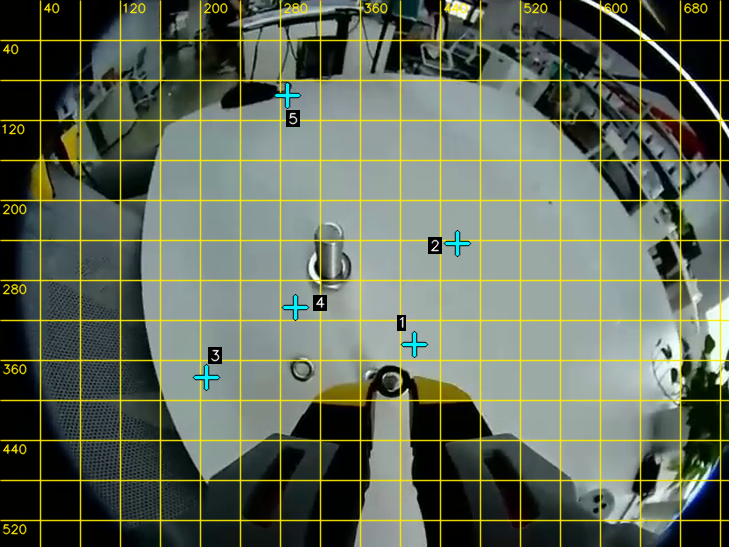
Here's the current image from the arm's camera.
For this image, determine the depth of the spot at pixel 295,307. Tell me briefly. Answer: Depth: 19.2 cm.
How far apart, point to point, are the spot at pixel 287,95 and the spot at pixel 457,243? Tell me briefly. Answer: Approximately 41.3 cm.
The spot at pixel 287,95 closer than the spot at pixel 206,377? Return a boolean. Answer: false
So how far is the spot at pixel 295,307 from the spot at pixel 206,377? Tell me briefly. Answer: Looks like 10.5 cm.
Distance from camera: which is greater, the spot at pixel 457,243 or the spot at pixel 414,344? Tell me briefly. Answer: Probably the spot at pixel 457,243.
